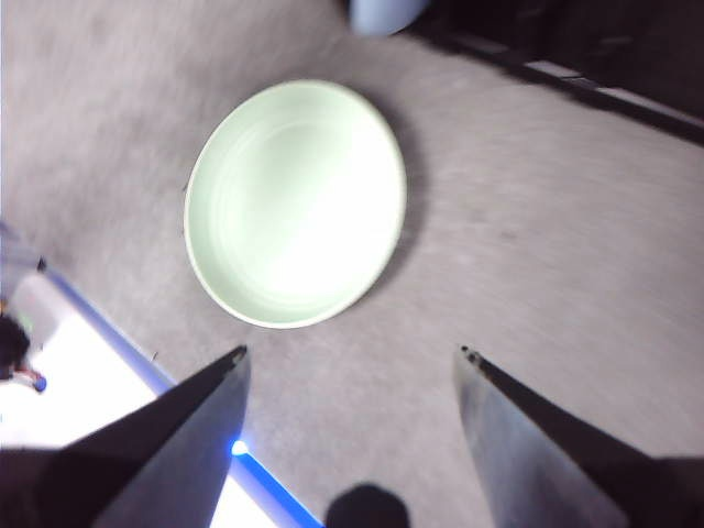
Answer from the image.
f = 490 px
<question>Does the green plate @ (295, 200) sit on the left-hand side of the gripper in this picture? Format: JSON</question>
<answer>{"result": true}</answer>
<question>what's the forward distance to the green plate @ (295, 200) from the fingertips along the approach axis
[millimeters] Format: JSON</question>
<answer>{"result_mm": 292}</answer>
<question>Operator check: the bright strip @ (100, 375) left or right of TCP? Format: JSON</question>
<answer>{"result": "left"}</answer>
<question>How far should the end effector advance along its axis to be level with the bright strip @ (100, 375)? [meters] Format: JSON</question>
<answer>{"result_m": 0.292}</answer>
